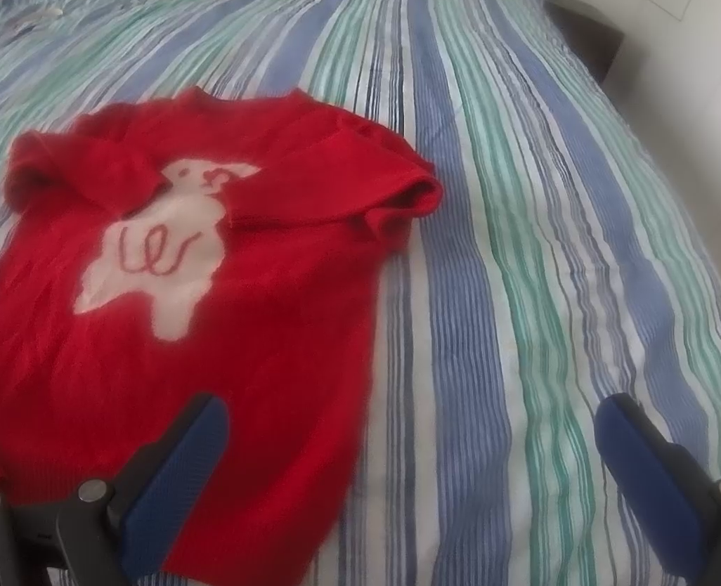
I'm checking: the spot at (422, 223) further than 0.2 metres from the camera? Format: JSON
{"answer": true}
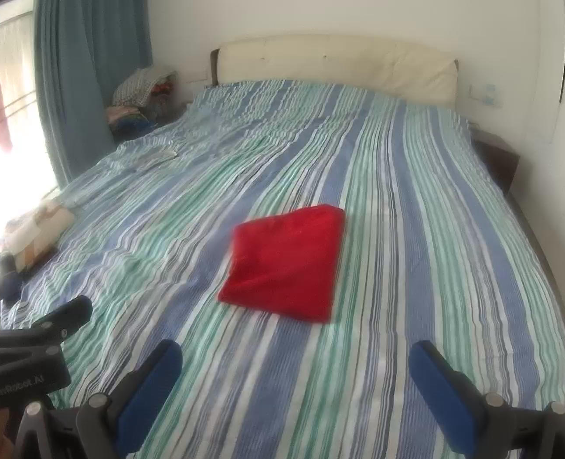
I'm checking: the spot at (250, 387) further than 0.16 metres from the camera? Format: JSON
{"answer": true}
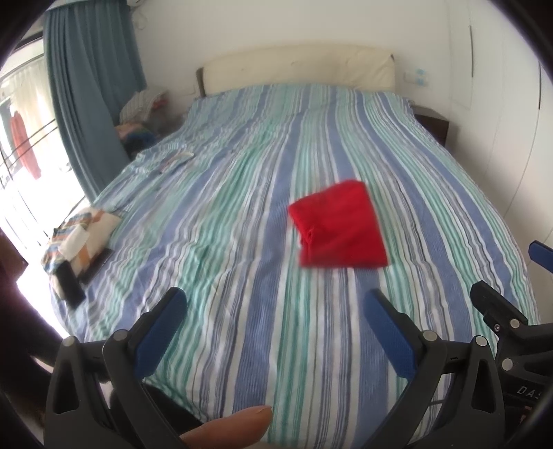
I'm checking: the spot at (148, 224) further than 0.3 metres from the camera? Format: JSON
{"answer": true}
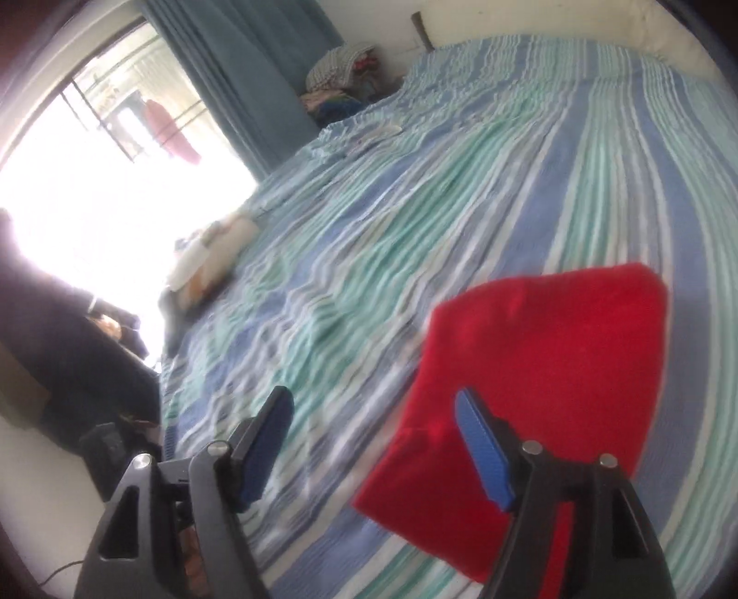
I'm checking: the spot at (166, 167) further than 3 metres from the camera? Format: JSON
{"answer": false}
